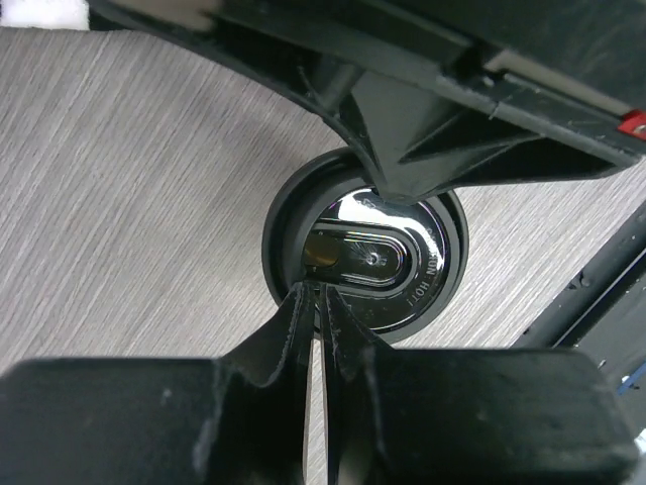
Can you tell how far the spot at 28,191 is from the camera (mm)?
Its depth is about 234 mm.
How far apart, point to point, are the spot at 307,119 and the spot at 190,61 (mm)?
I'd say 74 mm.
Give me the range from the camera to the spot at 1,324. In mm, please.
I'd say 255 mm.
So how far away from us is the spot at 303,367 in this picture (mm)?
The depth is 92 mm.
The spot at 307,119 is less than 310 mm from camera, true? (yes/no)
Yes
